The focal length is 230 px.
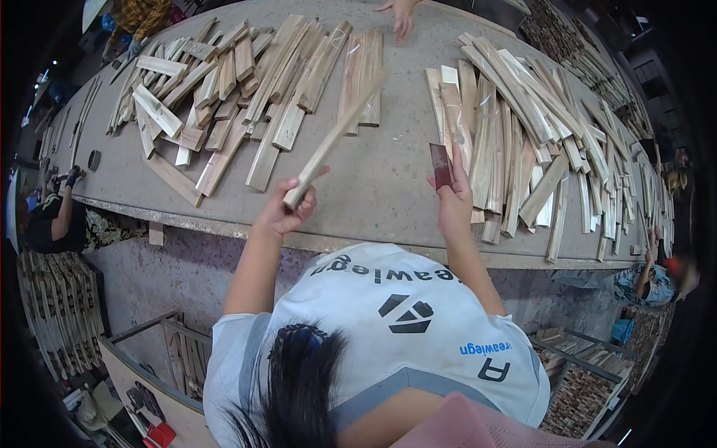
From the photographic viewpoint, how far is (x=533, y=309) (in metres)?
1.43

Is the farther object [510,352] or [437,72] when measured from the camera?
[437,72]

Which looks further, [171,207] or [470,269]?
[171,207]

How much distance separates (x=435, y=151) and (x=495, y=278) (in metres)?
1.40

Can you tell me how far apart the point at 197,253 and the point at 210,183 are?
45.21 inches

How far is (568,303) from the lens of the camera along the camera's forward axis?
5.218ft

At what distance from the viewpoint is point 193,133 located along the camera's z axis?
16.56 inches

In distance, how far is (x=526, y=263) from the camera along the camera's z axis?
538 mm

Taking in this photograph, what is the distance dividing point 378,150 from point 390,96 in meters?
0.17

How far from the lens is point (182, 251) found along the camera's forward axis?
1286mm

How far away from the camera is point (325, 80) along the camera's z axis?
52.3 centimetres

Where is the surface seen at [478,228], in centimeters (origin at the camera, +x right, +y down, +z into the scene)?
(30.6, 1.3, 52.6)

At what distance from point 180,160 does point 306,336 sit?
0.58 m

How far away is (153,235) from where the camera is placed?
1.972ft

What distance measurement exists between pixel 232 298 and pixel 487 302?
44.4 centimetres

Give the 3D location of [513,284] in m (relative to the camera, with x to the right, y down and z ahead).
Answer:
(1.166, 0.456, 1.383)

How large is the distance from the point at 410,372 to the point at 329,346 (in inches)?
3.03

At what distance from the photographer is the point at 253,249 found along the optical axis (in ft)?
1.20

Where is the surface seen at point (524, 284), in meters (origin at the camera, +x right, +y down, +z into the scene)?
(1.302, 0.476, 1.396)

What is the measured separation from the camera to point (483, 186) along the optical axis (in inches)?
17.74

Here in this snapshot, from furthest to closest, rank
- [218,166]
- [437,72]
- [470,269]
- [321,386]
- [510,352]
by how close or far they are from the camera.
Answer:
[437,72]
[218,166]
[470,269]
[510,352]
[321,386]

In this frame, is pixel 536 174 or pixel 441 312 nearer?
pixel 441 312

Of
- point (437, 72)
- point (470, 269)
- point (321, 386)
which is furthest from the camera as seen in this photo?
point (437, 72)
